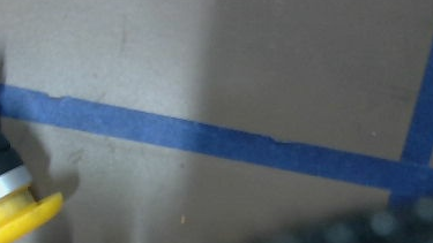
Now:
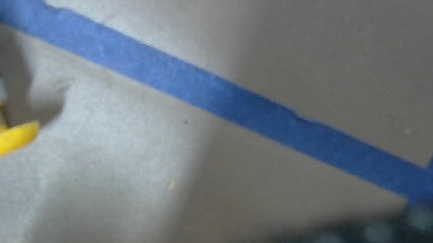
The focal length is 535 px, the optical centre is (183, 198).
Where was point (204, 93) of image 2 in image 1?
[193, 139]
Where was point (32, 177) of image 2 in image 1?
[66, 238]
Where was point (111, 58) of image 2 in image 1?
[109, 127]
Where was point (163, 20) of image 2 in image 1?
[145, 88]
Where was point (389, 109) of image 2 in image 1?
[354, 118]
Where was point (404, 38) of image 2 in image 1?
[351, 57]
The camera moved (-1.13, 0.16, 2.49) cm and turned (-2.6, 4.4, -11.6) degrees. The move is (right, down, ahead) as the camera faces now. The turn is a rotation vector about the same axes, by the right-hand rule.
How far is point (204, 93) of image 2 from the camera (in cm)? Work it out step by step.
Same point in image 1: (193, 139)
Lens distortion: small
Without the rotation = (193, 139) rotated by (2.6, -4.4, 11.6) degrees = (166, 113)
Parallax in x = 166 − 204 = -38 px
Pixels from centre = 166 − 183 = -17 px
Depth = (focal length × move right − pixels from centre × move ahead) / parallax = (535 × (-1.13) − (-17) × 2.49) / (-38) = (-604.55 − (-42.33)) / (-38) = -562.22 / (-38) = 14.8 cm
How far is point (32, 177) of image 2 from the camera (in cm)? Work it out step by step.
Same point in image 1: (66, 238)
Lens distortion: small
Without the rotation = (66, 238) rotated by (2.6, -4.4, 11.6) degrees = (19, 185)
Parallax in x = 19 − 32 = -13 px
Pixels from centre = 19 − 183 = -164 px
Depth = (focal length × move right − pixels from centre × move ahead) / parallax = (535 × (-1.13) − (-164) × 2.49) / (-13) = (-604.55 − (-408.36)) / (-13) = -196.19 / (-13) = 15.1 cm
